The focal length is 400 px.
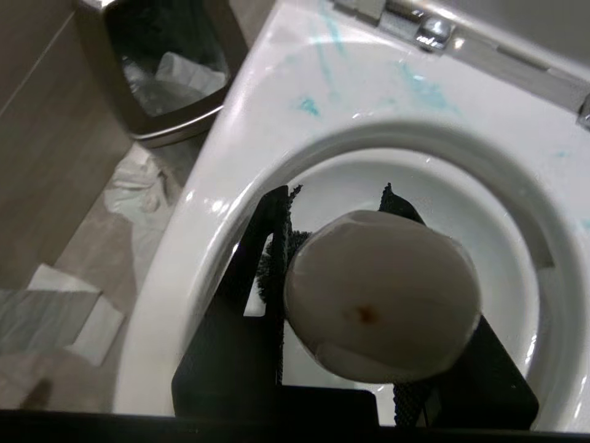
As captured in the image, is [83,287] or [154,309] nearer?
[154,309]

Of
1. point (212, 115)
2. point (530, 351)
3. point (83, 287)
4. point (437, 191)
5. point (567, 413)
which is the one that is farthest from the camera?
point (83, 287)

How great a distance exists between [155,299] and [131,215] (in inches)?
18.87

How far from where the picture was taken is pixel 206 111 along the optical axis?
0.45 metres

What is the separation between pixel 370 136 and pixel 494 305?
205 millimetres

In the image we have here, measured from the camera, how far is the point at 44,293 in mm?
581

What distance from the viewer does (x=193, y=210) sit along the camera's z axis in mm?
309

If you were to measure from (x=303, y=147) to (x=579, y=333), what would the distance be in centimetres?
25.2

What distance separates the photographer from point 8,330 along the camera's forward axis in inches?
20.99

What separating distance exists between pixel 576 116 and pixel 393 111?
143 mm

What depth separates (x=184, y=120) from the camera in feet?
1.49

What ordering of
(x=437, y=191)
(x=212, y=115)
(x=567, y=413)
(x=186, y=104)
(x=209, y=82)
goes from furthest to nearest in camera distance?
(x=209, y=82) → (x=186, y=104) → (x=212, y=115) → (x=437, y=191) → (x=567, y=413)

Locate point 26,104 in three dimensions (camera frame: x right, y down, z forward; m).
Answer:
(-0.346, -0.150, 0.511)

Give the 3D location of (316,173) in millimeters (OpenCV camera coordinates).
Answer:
(21, -46, 382)

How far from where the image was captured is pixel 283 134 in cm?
31.4

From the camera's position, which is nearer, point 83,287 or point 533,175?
point 533,175

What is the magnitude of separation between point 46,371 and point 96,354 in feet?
0.32

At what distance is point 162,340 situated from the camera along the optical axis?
0.29 metres

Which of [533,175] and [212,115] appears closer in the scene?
[533,175]

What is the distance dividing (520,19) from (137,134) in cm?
37.7

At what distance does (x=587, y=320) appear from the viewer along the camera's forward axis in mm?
291

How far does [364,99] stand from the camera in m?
0.32

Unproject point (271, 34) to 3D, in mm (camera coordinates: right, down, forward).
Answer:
(-19, -152, 323)
